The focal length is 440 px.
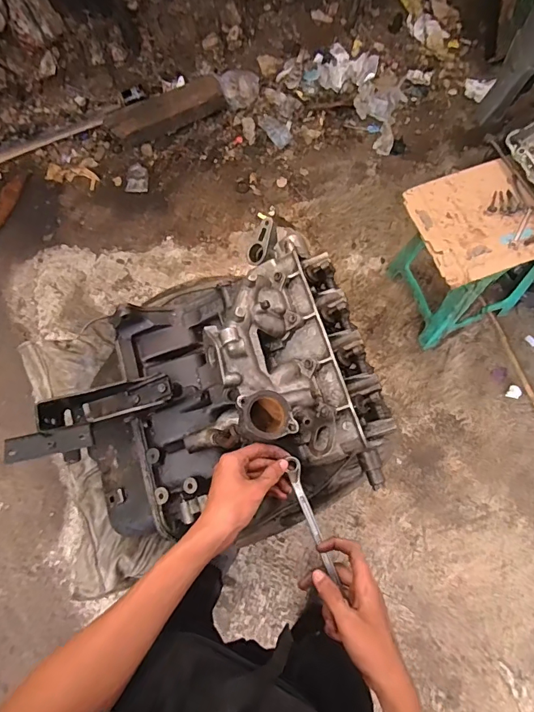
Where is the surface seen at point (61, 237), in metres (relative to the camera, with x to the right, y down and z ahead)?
(-0.734, -0.422, 1.560)

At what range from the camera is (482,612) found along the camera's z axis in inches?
48.08

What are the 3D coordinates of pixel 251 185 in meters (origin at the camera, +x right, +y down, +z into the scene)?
(-0.056, -0.627, 1.608)

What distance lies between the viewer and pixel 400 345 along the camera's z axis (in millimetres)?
1461

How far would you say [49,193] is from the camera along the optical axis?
1589 millimetres

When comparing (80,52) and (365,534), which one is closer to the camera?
(365,534)

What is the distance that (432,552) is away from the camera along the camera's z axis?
1275 millimetres

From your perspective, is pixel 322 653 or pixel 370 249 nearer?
pixel 322 653

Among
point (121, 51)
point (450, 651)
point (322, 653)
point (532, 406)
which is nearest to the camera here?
point (322, 653)

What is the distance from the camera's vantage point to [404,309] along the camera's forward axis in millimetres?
1500

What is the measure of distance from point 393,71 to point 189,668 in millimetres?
1931

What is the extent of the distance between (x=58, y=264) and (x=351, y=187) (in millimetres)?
1086

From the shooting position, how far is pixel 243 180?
1.610 metres

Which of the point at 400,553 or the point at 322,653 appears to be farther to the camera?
the point at 400,553

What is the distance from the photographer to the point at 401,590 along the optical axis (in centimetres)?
124.2

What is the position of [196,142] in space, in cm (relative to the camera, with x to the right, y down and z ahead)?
(-26.4, -79.9, 163.3)

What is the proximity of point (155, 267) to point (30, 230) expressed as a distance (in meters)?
0.464

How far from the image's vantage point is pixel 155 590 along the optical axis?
1.397 ft

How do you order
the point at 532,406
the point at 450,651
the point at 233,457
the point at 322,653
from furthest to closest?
the point at 532,406 → the point at 450,651 → the point at 322,653 → the point at 233,457

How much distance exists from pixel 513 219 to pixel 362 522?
92.6 cm

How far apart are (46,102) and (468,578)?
2.134 meters

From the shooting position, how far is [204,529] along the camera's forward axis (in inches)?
18.20

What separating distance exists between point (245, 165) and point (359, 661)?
1.569 meters
